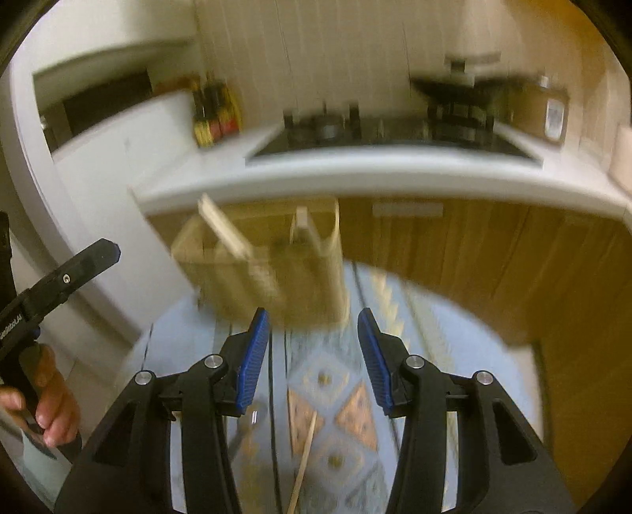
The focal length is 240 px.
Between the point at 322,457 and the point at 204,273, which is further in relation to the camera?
the point at 204,273

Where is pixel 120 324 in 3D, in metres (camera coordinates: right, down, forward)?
(-0.654, 0.221, 0.601)

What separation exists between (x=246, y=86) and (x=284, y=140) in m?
0.493

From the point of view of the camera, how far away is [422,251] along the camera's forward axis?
53.9 centimetres

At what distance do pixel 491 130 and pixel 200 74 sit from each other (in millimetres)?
1143

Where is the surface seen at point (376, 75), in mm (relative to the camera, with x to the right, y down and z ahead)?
(231, -692, 712)

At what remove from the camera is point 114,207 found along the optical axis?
0.482 m

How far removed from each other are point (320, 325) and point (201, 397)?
0.880ft

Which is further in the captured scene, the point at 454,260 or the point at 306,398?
the point at 454,260

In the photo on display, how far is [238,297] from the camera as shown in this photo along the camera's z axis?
0.295 metres

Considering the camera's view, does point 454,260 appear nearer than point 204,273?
No

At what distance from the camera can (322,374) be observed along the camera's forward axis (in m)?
0.273

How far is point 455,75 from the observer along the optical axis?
0.407 m

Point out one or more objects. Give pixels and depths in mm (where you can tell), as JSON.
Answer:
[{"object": "patterned blue cloth", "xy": [335, 414], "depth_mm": 234}, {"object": "loose chopstick", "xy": [302, 471]}]

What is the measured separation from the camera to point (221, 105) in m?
0.755

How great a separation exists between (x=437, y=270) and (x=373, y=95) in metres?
0.698

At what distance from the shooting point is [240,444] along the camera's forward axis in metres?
0.219

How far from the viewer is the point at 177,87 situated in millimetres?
656
